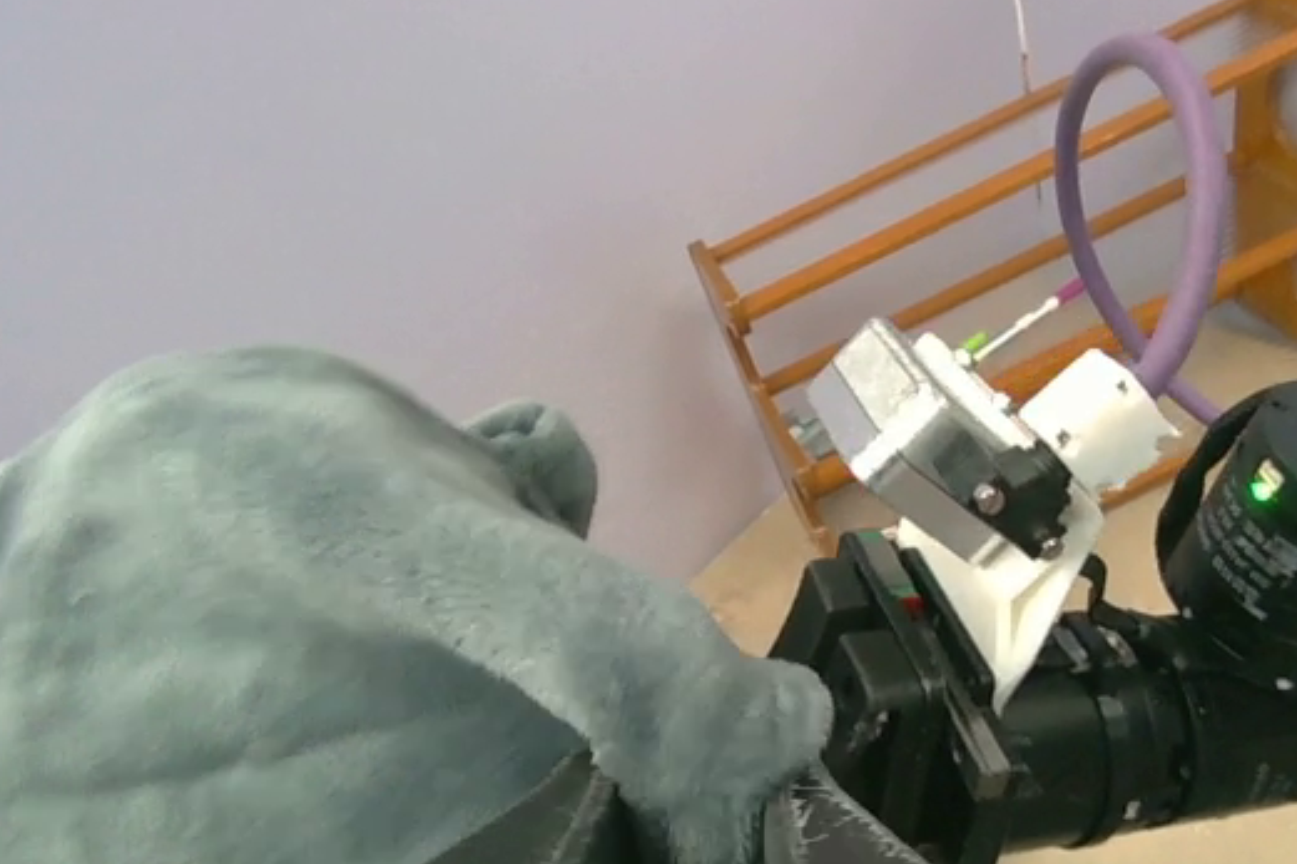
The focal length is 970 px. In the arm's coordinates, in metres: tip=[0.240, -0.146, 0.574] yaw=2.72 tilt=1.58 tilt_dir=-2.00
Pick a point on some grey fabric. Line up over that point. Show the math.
Grey fabric: pixel (282, 626)
Going straight down, the gripper lands at: (698, 729)
Error right in the picture ~ -0.059 m
Error up in the picture ~ 0.014 m
Picture right, in the arm's axes = (cos(yaw), sin(yaw)) = (cos(2.72), sin(2.72)) = (-0.912, 0.409)
Picture up, in the arm's axes = (-sin(yaw), cos(yaw)) = (-0.409, -0.912)
Move = error right * picture right + error up * picture up = -0.059 * (-0.912, 0.409) + 0.014 * (-0.409, -0.912) = (0.048, -0.037) m
New position = tip + move = (0.240, -0.146) + (0.048, -0.037) = (0.288, -0.183) m
Length of the move = sqrt(0.048**2 + (-0.037)**2) = 0.061 m
Already lined up (within 0.02 m)? 0.061 >= 0.02, so no
